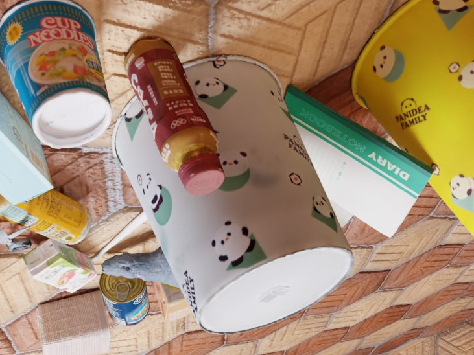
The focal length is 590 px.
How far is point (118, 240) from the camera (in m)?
0.897
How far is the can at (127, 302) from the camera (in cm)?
100.2
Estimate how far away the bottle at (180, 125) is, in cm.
59.0
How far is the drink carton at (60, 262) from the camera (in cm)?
86.6
